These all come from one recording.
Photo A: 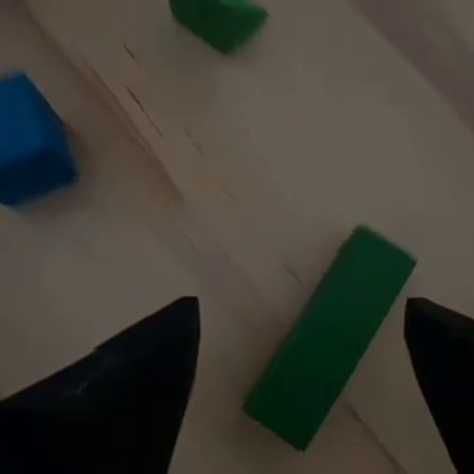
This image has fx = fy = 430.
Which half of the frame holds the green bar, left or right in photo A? right
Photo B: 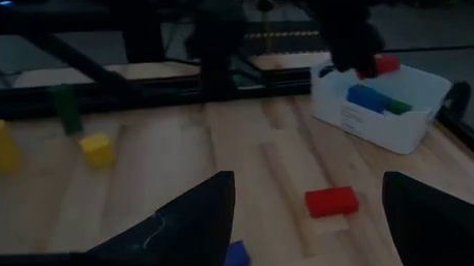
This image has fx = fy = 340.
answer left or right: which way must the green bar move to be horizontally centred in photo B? right
